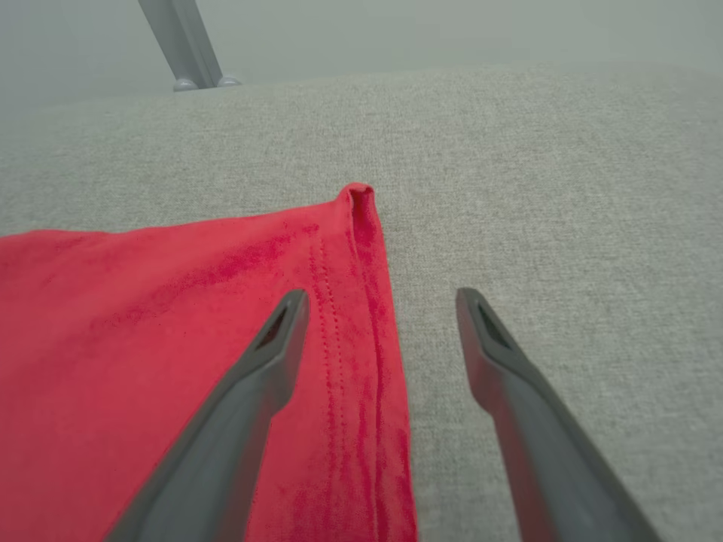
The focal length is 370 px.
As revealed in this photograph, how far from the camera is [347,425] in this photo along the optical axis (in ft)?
0.375

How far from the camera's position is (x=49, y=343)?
0.428 ft

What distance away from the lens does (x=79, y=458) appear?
113mm

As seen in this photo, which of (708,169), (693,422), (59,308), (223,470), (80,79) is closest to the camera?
(223,470)

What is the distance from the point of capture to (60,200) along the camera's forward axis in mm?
191

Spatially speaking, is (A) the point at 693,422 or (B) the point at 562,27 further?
(B) the point at 562,27

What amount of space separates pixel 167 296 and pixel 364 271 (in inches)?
2.94

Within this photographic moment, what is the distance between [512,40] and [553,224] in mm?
468

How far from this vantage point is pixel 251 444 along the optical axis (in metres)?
0.070

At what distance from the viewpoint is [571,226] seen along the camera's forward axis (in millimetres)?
162

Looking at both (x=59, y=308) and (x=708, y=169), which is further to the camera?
(x=708, y=169)

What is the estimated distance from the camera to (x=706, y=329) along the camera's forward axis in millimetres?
131

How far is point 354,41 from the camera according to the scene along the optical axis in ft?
1.665

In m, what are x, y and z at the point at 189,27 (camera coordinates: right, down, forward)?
(-0.232, -0.329, 0.496)

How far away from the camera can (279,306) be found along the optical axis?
3.86 inches

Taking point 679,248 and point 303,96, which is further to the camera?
point 303,96

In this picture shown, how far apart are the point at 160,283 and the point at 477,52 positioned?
1.786 feet

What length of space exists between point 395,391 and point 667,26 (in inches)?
26.07

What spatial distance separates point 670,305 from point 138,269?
20.7 cm

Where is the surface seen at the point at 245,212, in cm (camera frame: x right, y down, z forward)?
(-5.5, -2.7, 17.7)

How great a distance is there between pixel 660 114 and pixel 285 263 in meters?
0.239

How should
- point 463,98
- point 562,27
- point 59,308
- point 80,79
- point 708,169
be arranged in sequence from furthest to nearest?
point 80,79 > point 562,27 > point 463,98 > point 708,169 > point 59,308

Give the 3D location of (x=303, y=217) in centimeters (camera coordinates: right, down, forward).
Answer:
(-2.4, -2.2, 15.5)
